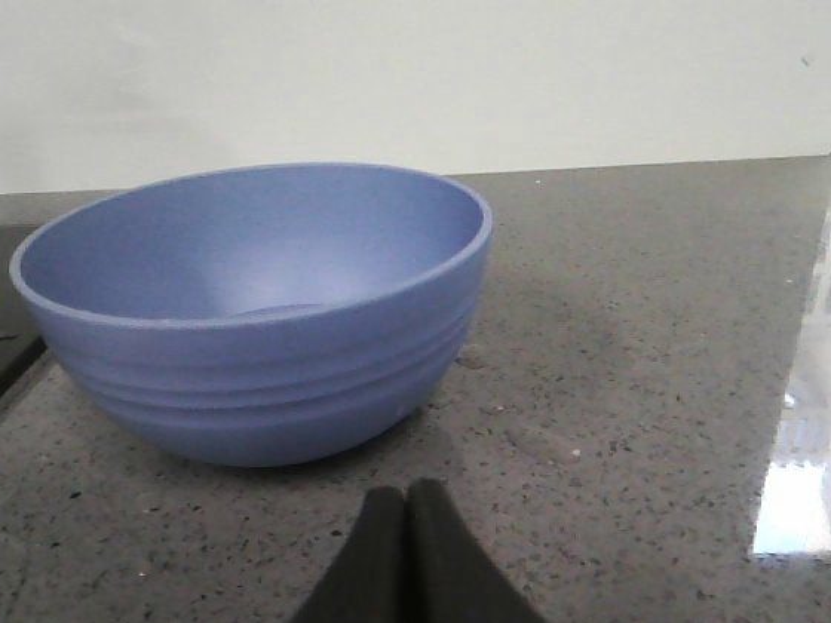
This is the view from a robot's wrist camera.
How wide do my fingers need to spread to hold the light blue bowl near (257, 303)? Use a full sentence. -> A grasp on the light blue bowl near (257, 303) requires a jaw opening of about 118 millimeters.
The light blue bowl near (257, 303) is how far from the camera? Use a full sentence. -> Relative to the camera, the light blue bowl near (257, 303) sits at a depth of 312 millimeters.
